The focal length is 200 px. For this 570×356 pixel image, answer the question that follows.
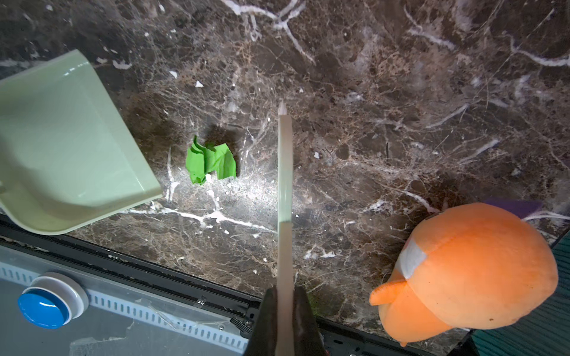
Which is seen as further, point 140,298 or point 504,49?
point 140,298

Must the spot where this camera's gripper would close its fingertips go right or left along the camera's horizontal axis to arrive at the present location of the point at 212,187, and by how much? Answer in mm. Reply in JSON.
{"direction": "left", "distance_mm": 90}

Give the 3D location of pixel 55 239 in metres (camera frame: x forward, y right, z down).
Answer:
(0.309, -0.351, 0.079)

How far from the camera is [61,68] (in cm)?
16.9

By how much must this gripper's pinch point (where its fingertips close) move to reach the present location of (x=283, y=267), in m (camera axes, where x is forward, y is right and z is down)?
(0.011, 0.002, -0.010)

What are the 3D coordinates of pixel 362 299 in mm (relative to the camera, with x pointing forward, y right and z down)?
(302, 120, 162)

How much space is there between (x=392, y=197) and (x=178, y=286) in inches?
13.41

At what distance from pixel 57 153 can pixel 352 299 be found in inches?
15.49

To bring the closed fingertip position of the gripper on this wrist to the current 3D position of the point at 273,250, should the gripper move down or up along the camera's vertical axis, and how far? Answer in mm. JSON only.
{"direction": "down", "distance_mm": 36}

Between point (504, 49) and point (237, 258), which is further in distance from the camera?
point (237, 258)

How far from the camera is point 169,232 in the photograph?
0.287 m

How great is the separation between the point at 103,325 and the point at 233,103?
1.454ft

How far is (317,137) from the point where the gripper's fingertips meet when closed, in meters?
0.173

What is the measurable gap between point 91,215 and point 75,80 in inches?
4.79

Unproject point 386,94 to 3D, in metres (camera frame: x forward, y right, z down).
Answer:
(0.209, 0.109, -0.088)

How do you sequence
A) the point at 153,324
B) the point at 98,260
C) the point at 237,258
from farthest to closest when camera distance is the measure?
the point at 153,324
the point at 98,260
the point at 237,258

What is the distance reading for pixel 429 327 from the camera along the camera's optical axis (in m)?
0.222

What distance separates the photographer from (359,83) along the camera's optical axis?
0.679 ft

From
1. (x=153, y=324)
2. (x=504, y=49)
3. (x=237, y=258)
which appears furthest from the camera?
(x=153, y=324)

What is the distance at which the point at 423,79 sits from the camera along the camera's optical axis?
0.202 meters

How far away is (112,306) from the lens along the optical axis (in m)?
0.344

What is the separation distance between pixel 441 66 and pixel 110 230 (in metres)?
0.455

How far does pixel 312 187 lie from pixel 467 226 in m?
0.150

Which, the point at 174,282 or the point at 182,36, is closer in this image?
the point at 182,36

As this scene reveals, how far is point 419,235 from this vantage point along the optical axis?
211mm

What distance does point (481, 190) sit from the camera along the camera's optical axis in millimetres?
235

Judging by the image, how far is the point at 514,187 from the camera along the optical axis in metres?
0.230
